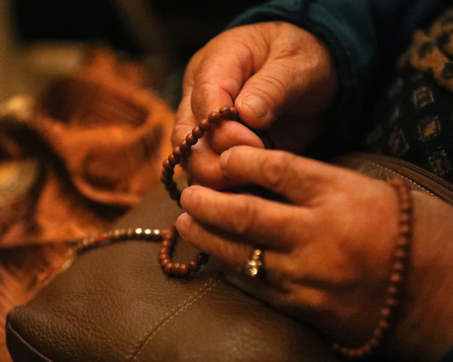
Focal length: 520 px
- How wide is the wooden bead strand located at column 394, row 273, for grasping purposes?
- About 6 millimeters
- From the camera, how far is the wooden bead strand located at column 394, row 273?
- About 255 millimeters
